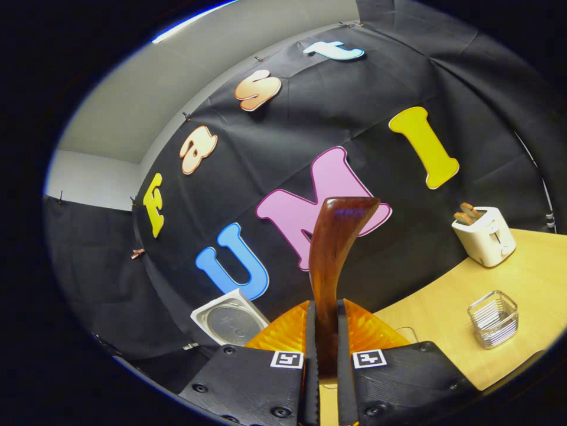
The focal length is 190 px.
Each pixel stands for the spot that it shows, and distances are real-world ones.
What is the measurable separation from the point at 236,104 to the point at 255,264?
75.4cm

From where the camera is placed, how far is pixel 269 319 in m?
0.657

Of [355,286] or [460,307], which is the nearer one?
[460,307]

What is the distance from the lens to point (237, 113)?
27.23 inches

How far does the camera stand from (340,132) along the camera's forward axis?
0.533 metres

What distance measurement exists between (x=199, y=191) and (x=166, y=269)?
0.532 meters

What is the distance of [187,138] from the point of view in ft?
2.637

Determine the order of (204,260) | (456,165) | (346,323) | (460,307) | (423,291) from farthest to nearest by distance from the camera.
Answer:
(204,260) → (423,291) → (456,165) → (460,307) → (346,323)

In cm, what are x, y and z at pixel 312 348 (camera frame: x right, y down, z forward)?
(1.0, 7.7, 7.2)

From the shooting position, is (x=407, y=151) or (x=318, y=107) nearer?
(x=407, y=151)

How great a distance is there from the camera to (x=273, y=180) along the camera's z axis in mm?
617

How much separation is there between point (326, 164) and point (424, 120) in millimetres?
386

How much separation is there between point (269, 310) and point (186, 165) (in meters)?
0.797

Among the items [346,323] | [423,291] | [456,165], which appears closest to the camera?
[346,323]

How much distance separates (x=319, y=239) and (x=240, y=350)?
0.262 feet

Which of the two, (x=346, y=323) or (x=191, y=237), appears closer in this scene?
(x=346, y=323)

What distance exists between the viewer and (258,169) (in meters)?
0.638

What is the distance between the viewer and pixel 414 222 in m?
0.472

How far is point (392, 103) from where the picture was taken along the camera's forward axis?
17.78 inches

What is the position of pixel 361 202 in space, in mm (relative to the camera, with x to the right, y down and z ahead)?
(41, -7, 94)

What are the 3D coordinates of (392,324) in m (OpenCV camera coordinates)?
(0.327, 0.410, 0.428)

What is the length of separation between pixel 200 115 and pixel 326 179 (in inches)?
30.42

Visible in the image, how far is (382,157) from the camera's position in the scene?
49.0 cm
